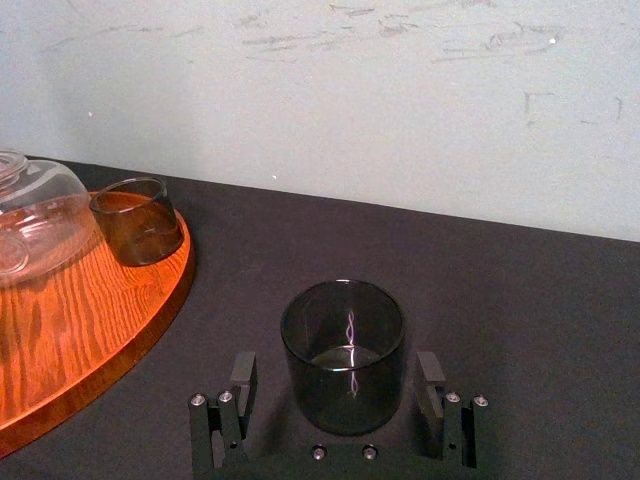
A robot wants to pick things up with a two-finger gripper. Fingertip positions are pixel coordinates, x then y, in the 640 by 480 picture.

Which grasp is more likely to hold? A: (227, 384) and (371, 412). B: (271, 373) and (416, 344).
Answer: B

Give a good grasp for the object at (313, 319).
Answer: [[269, 361], [421, 350]]

